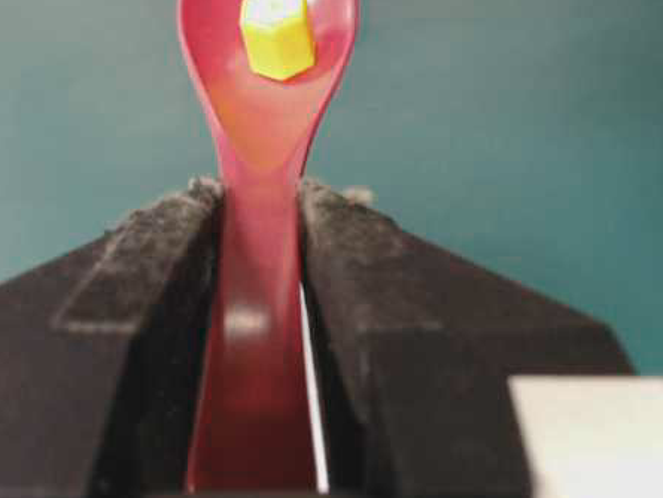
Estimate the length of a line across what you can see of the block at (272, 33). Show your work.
Actual size ≈ 1.2 cm
Edges: (243, 38), (309, 27)
Apparent size = sqrt((309 - 243)^2 + (38 - 27)^2) = 67 px
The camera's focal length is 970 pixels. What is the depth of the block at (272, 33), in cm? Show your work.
Depth = focal length * actual size / apparent size = 970 * 1.2 / 67 = 17.4 cm
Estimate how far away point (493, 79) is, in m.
0.547
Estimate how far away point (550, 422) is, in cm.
7.7
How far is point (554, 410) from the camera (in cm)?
7.7
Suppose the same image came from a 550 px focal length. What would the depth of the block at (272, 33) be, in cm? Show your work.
Depth = focal length * actual size / apparent size = 550 * 1.2 / 67 = 9.9 cm
